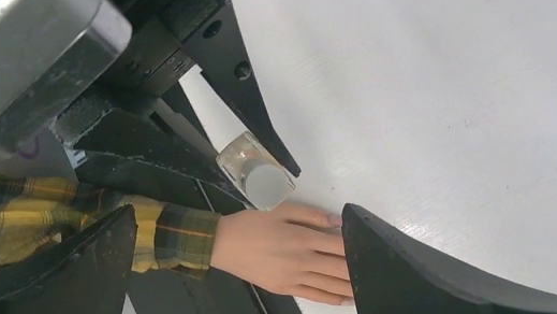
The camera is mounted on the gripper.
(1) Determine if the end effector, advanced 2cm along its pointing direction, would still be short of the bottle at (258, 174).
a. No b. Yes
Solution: b. Yes
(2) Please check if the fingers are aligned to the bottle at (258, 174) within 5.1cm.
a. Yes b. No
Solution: a. Yes
